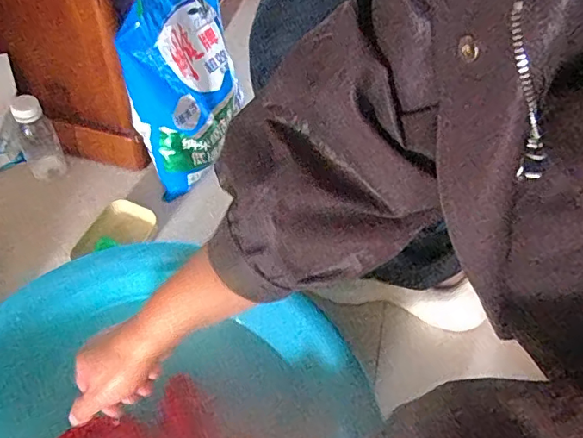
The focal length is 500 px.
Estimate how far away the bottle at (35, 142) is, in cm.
78.8
